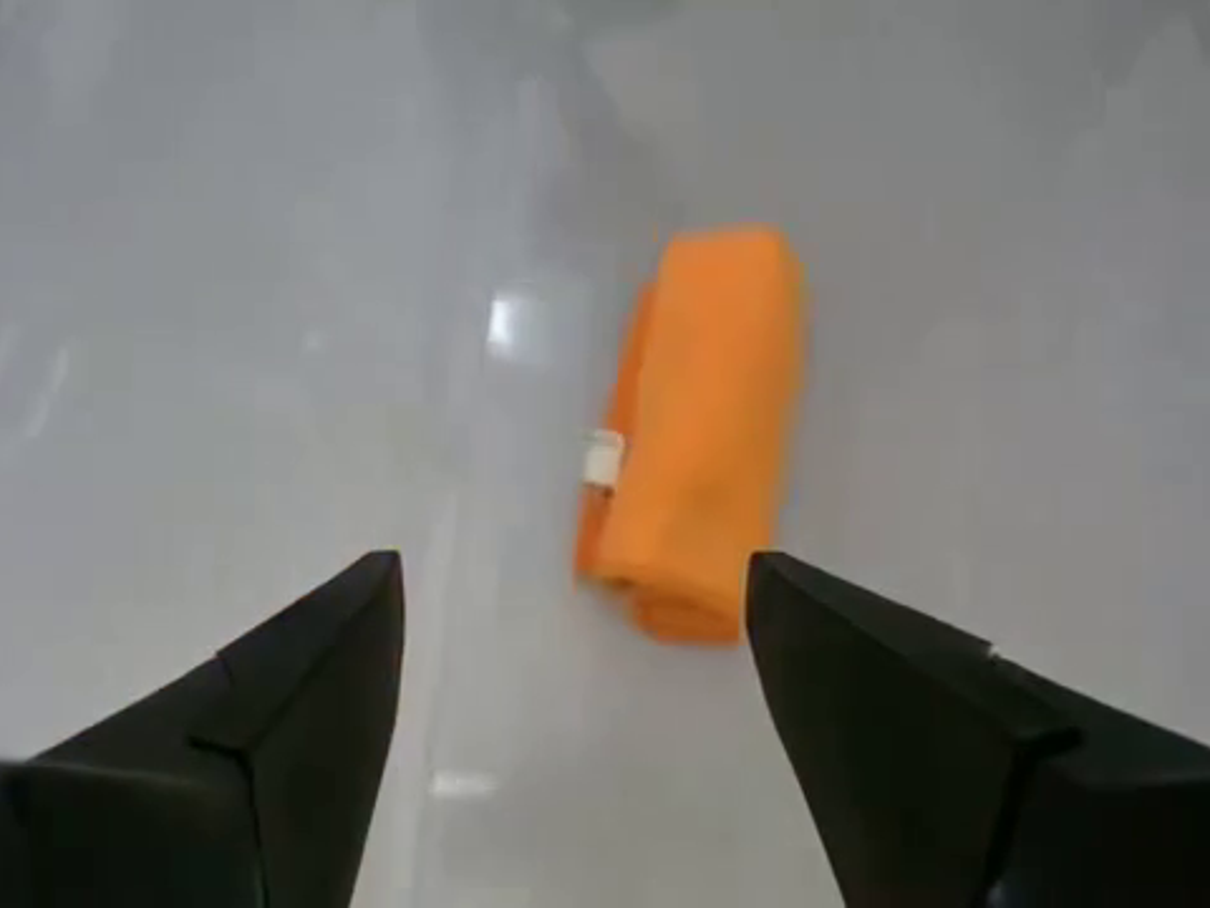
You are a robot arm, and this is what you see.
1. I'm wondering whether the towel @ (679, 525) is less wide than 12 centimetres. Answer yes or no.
yes
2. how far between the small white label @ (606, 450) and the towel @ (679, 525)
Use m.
Best guess: 0.041 metres.
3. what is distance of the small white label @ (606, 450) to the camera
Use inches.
11.5 inches or so.
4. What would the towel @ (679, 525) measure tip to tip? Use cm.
About 15.6 centimetres.
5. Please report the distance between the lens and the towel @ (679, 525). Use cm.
It's roughly 26.7 centimetres from the lens.
